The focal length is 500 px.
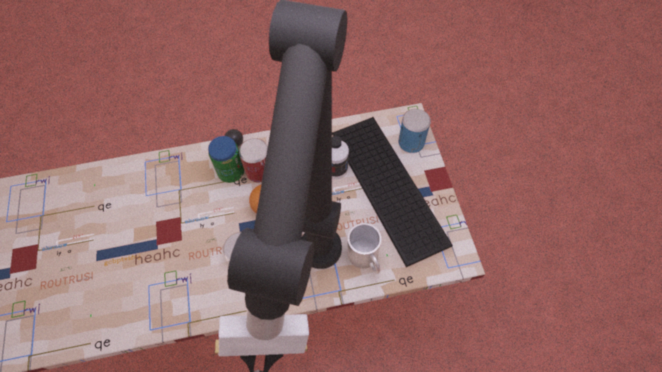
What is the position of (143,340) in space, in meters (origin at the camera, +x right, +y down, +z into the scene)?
(-0.429, 0.354, 1.134)

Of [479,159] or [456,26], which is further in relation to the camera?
[456,26]

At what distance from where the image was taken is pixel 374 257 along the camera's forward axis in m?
1.13

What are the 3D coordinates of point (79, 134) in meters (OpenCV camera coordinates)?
(-1.116, -0.228, 2.196)

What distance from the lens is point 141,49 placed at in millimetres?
2435

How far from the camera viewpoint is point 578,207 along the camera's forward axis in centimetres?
198.0

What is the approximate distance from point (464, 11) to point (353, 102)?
81.3 cm

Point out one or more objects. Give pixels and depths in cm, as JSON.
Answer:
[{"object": "ball", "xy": [235, 136], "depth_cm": 134.2}, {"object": "can", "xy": [414, 131], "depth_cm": 127.1}, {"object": "jar", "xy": [226, 159], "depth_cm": 122.8}, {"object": "bottle", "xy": [339, 158], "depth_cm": 124.3}]

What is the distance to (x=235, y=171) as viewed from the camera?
4.222 ft

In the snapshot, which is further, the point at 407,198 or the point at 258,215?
the point at 407,198

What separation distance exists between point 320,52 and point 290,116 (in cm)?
9.2

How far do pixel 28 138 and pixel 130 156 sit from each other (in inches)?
44.78

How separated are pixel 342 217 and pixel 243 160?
11.41 inches

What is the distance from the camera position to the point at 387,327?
1.77 metres

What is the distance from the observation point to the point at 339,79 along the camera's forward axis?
232.2cm

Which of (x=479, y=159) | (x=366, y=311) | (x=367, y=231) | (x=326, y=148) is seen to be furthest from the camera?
(x=479, y=159)

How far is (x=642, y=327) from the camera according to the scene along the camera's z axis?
175.1 cm

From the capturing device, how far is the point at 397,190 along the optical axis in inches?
50.82
